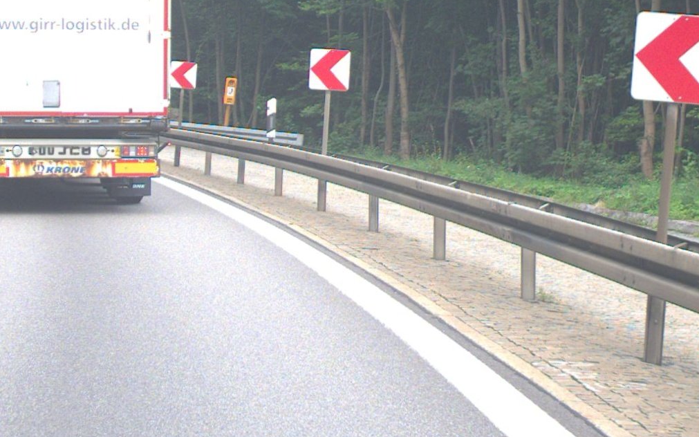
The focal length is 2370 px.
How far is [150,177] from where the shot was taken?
27220 millimetres

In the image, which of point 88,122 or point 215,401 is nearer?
point 215,401

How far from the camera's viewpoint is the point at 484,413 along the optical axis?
1143cm

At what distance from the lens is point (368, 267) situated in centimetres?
2062

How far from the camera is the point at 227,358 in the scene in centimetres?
1363

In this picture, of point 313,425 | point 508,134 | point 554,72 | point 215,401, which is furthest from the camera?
point 508,134

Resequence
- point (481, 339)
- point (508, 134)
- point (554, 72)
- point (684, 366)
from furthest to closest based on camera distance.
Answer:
1. point (508, 134)
2. point (554, 72)
3. point (481, 339)
4. point (684, 366)

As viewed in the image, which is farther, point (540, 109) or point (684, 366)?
point (540, 109)

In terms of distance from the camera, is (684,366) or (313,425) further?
(684,366)

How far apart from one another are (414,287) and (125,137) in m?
11.7

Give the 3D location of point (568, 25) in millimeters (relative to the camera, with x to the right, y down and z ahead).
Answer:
(5084, -4434, 55068)

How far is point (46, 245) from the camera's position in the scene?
22.9 metres

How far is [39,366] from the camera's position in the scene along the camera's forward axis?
43.5ft

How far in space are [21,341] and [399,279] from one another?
5.15 meters

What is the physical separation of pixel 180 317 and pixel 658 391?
4448 mm

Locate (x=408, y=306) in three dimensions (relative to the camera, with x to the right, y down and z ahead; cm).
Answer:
(42, 62, 1703)

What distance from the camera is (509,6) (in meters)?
64.1

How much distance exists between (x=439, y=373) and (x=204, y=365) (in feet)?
4.42

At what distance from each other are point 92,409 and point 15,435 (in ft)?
3.33

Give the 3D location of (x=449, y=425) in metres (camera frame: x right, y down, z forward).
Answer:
(0.46, 0.96, 11.14)

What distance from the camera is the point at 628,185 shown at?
48.0m

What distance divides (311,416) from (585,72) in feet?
144

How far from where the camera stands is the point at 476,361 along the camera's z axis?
13.6 metres
